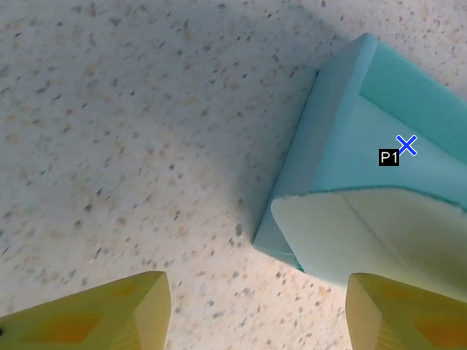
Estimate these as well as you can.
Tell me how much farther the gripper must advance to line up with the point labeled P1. 12.8 centimeters.
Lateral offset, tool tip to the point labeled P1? Right by 8.5 centimeters.
